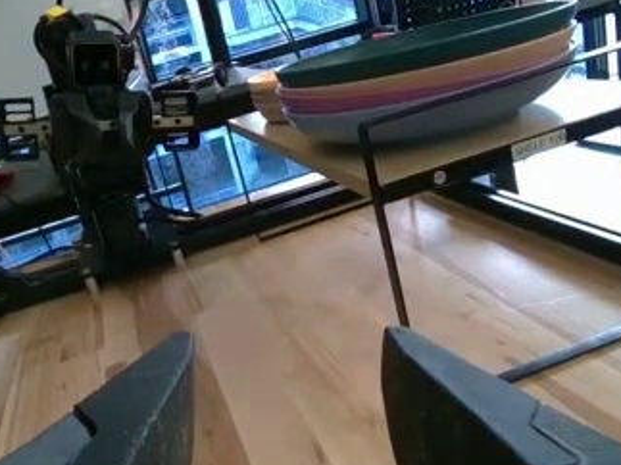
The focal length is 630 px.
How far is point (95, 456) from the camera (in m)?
0.062
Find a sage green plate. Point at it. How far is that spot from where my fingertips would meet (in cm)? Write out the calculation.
Where the fingertips would meet: pixel (290, 356), depth ≈ 10.9 cm
Sage green plate: pixel (456, 39), depth ≈ 33.2 cm
Forward = object depth - fingertip depth = 33.2 - 10.9 = 22.3 cm
Right of the fingertips ≈ 11.1 cm
Down from the fingertips ≈ -13.1 cm
Straight-line distance = √(forward² + right² + down²) = √(22.3² + 11.1² + (-13.1)²) = 28.1 cm
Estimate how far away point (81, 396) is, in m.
0.509
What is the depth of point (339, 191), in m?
0.793
